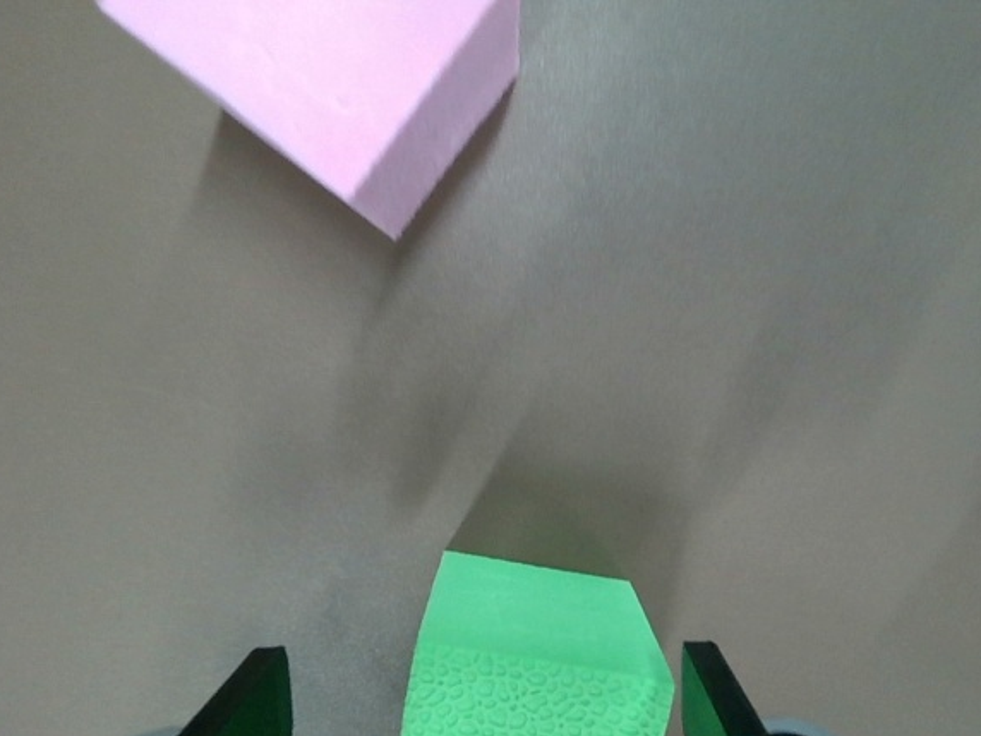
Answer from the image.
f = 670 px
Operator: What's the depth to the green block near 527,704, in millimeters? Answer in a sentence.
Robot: The camera sees the green block near 527,704 at a depth of 151 millimetres.
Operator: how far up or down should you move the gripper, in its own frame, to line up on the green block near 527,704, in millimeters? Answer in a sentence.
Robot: On the wrist cam picture, the green block near 527,704 is away from where the fingers aim, vertically, by 5 millimetres down.
